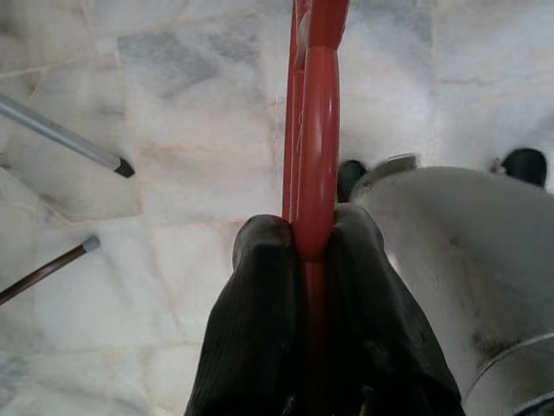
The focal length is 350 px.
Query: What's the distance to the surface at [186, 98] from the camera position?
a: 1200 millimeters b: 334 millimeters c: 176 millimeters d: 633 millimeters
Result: d
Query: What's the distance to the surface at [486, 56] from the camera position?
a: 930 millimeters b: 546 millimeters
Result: b
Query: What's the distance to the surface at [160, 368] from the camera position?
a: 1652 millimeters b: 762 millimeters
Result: b
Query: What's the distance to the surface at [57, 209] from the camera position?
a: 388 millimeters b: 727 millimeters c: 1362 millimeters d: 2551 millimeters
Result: b
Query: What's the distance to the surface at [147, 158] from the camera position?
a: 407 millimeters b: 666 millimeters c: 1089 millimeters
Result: b
